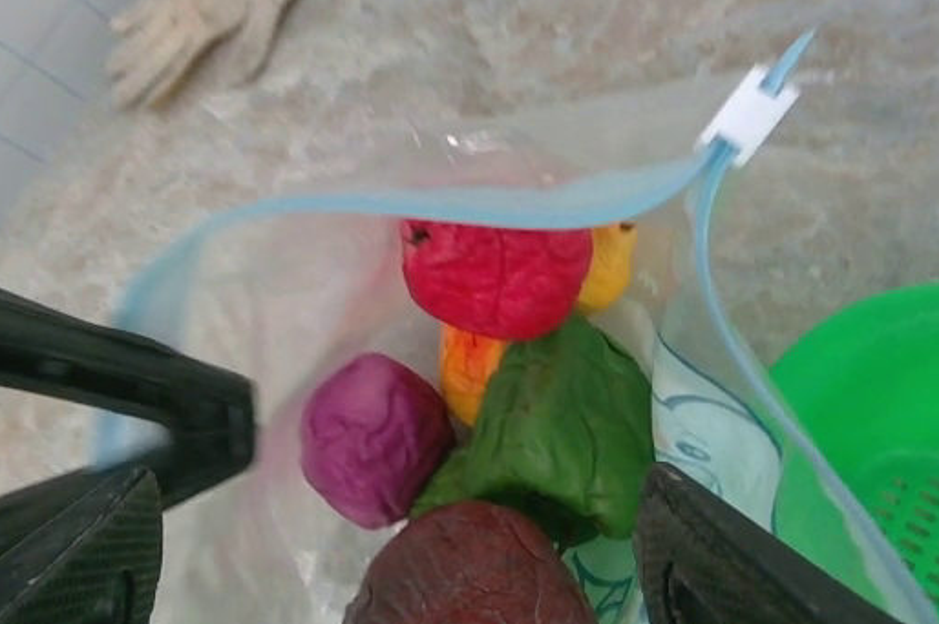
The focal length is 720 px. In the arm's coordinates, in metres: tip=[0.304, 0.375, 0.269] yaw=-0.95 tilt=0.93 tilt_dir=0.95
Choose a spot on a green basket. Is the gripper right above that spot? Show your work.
Green basket: pixel (868, 380)
Spot straight below the gripper: (610, 534)
Error right in the picture ≈ 0.089 m
Error up in the picture ≈ 0.045 m
Picture right, in the arm's axes = (cos(yaw), sin(yaw)) = (cos(-0.95), sin(-0.95)) = (0.582, -0.813)
Picture up, in the arm's axes = (-sin(yaw), cos(yaw)) = (0.813, 0.582)
Move = error right × picture right + error up × picture up = 0.089 × (0.582, -0.813) + 0.045 × (0.813, 0.582) = (0.088, -0.046) m
Target = tip + move = (0.304, 0.375) + (0.088, -0.046) = (0.392, 0.329) m
Distance to move = √(0.088² + (-0.046)²) = 0.099 m
Lined up (within 0.02 m)? 0.099 ≥ 0.02, so no
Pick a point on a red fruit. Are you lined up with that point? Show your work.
Red fruit: pixel (497, 283)
Spot straight below the gripper: (610, 534)
Error right in the picture ≈ -0.024 m
Error up in the picture ≈ 0.083 m
Picture right, in the arm's axes = (cos(yaw), sin(yaw)) = (cos(-0.95), sin(-0.95)) = (0.582, -0.813)
Picture up, in the arm's axes = (-sin(yaw), cos(yaw)) = (0.813, 0.582)
Move = error right × picture right + error up × picture up = -0.024 × (0.582, -0.813) + 0.083 × (0.813, 0.582) = (0.054, 0.068) m
Target = tip + move = (0.304, 0.375) + (0.054, 0.068) = (0.358, 0.443) m
Distance to move = √(0.054² + 0.068²) = 0.087 m
Lined up (within 0.02 m)? 0.087 ≥ 0.02, so no
